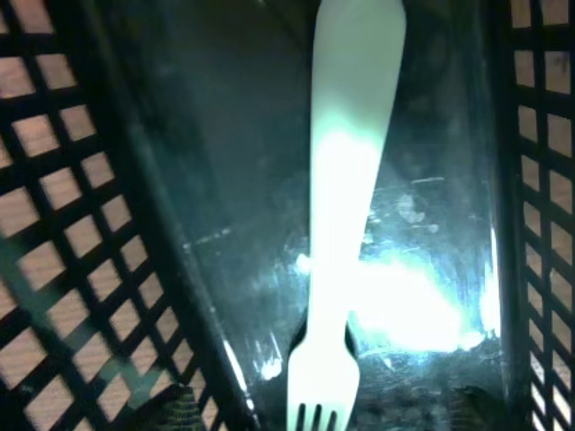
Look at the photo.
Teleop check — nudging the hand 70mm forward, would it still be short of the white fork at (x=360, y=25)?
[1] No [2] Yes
1
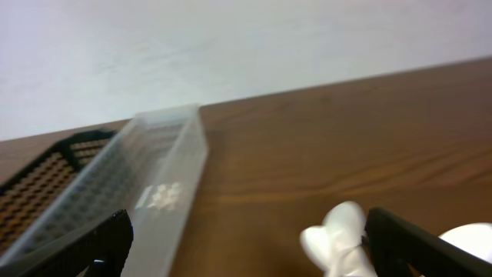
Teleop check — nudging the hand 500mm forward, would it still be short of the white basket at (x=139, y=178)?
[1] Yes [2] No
2
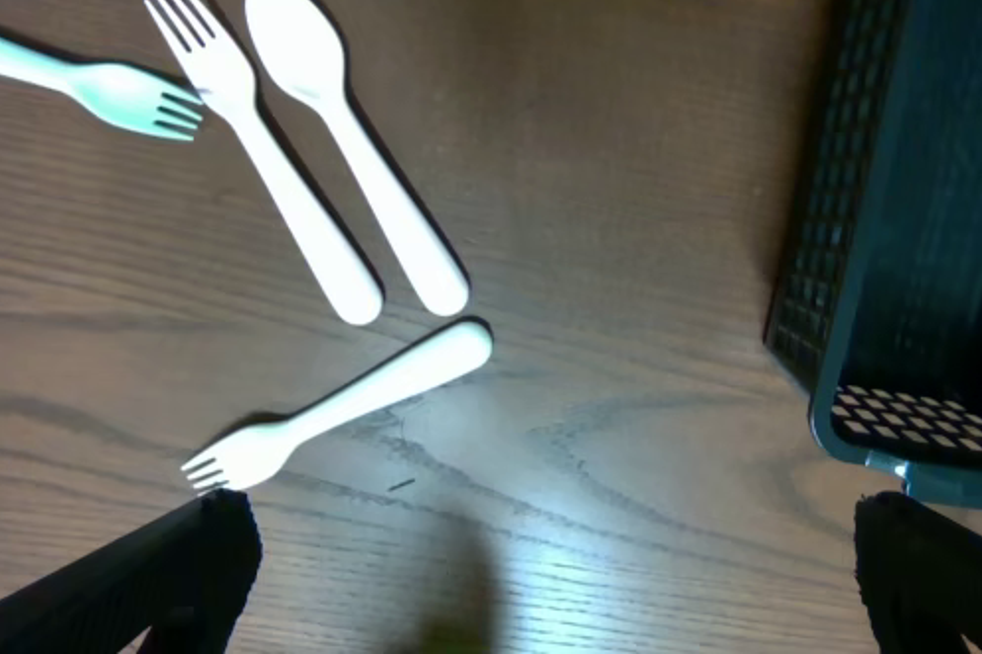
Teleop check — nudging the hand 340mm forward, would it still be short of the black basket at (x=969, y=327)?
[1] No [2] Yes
1
